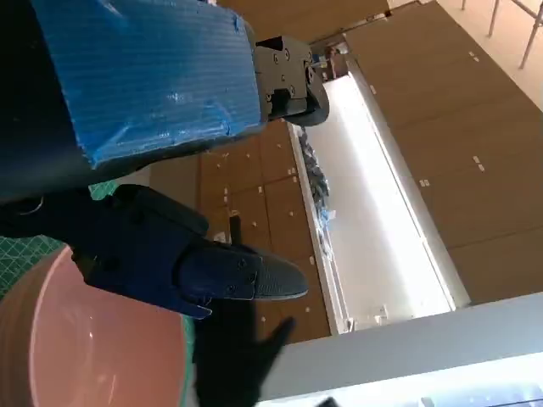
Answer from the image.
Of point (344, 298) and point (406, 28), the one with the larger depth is point (406, 28).
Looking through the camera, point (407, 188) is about 7.0ft away.
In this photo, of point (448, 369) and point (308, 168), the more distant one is point (308, 168).
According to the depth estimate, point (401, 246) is 6.8ft from the camera.
